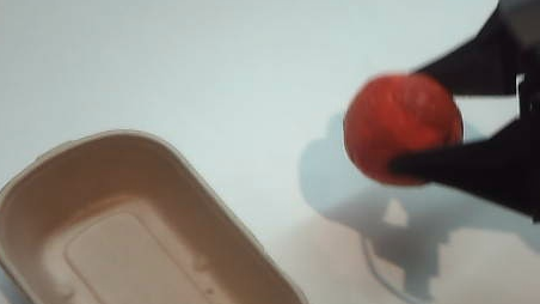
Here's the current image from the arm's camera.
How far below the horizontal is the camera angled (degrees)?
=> 55
